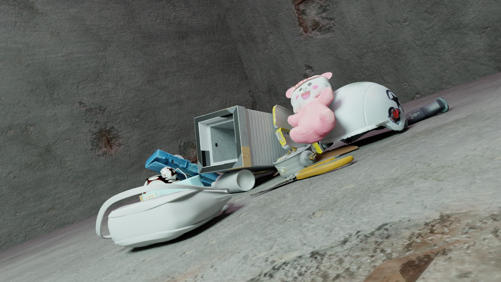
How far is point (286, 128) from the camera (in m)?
0.98
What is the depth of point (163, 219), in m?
0.61
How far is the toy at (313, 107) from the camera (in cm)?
92.4
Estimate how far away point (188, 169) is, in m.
1.04
